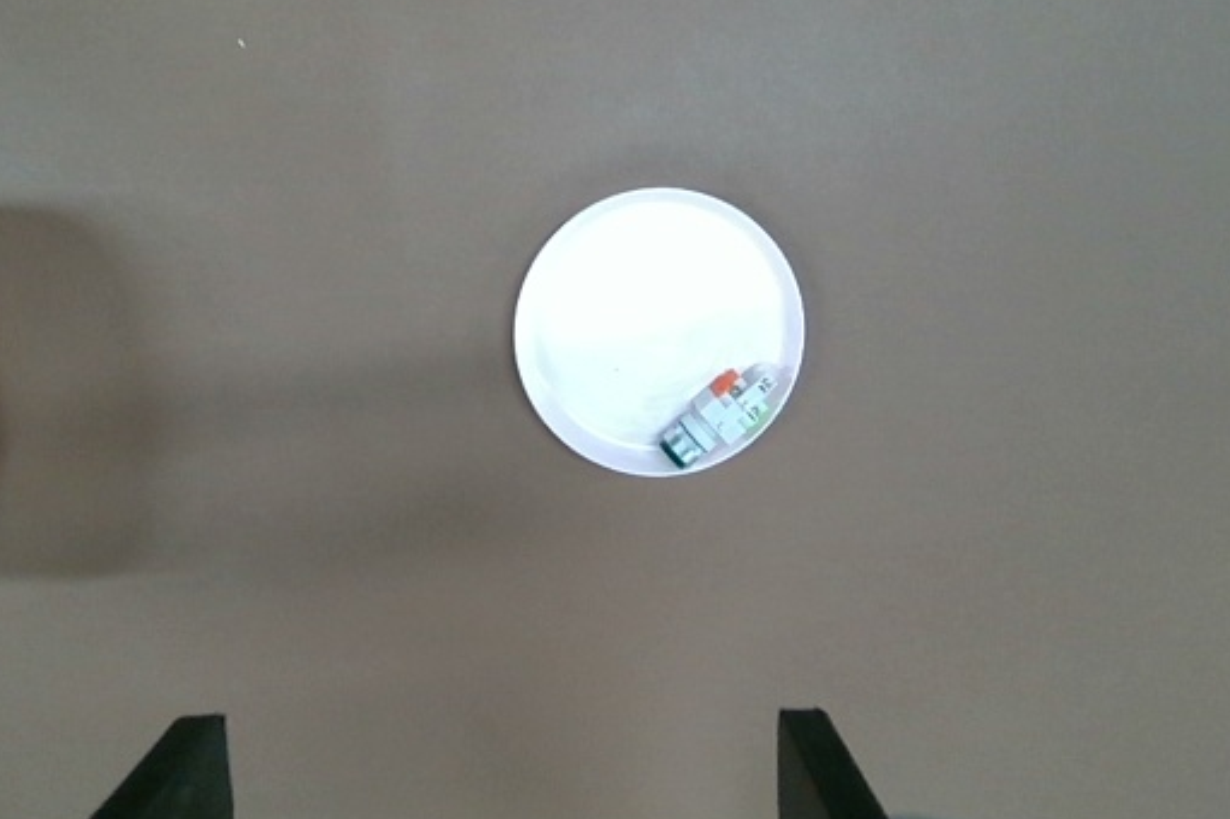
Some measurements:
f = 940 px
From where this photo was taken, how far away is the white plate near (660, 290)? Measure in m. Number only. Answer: 0.600
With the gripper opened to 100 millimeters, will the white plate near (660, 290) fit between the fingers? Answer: Nope.
